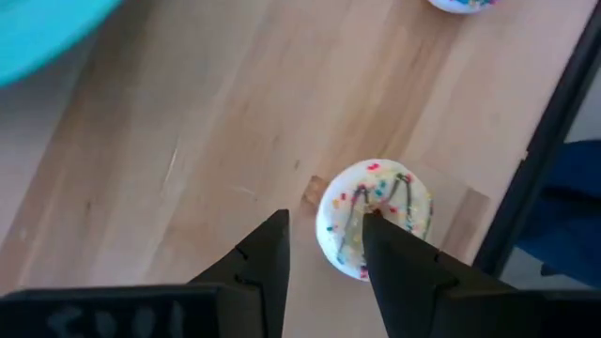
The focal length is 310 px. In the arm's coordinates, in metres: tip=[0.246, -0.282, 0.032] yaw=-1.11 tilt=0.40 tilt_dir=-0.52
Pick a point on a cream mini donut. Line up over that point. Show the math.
Cream mini donut: pixel (376, 188)
Going straight down, the gripper lands at: (331, 224)
Gap right in the image ≈ 0.014 m
Gap up in the image ≈ 0.013 m
Image right, in the arm's axes = (cos(yaw), sin(yaw)) = (cos(-1.11), sin(-1.11)) = (0.445, -0.896)
Image up, in the arm's axes = (-sin(yaw), cos(yaw)) = (0.896, 0.445)
Move = gap right * image right + gap up * image up = 0.014 * (0.445, -0.896) + 0.013 * (0.896, 0.445) = (0.018, -0.007) m
Goal = tip + move = (0.246, -0.282) + (0.018, -0.007) = (0.264, -0.289) m
Length of the move = sqrt(0.018^2 + (-0.007)^2) = 0.019 m
Already lined up (within 0.02 m)? 0.019 < 0.02, so yes
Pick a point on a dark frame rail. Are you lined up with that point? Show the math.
Dark frame rail: pixel (545, 160)
Going straight down, the gripper lands at: (331, 224)
Gap right in the image ≈ 0.115 m
Gap up in the image ≈ 0.019 m
Image right, in the arm's axes = (cos(yaw), sin(yaw)) = (cos(-1.11), sin(-1.11)) = (0.445, -0.896)
Image up, in the arm's axes = (-sin(yaw), cos(yaw)) = (0.896, 0.445)
Move = gap right * image right + gap up * image up = 0.115 * (0.445, -0.896) + 0.019 * (0.896, 0.445) = (0.068, -0.095) m
Goal = tip + move = (0.246, -0.282) + (0.068, -0.095) = (0.314, -0.377) m
Length of the move = sqrt(0.068^2 + (-0.095)^2) = 0.117 m
Lined up (within 0.02 m)? 0.117 >= 0.02, so no
